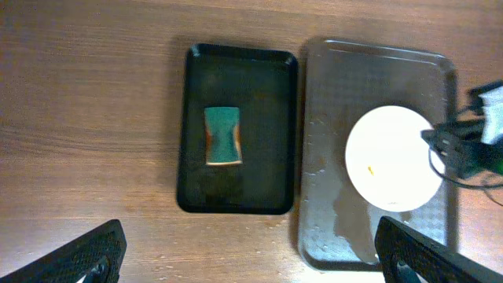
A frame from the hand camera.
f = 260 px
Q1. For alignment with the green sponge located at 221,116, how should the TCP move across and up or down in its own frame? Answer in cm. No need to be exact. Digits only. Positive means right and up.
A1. -5, -8

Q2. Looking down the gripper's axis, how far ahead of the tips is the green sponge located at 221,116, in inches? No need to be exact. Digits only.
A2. 13

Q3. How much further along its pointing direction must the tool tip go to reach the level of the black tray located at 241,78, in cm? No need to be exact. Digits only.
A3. 39

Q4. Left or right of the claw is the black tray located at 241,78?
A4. left

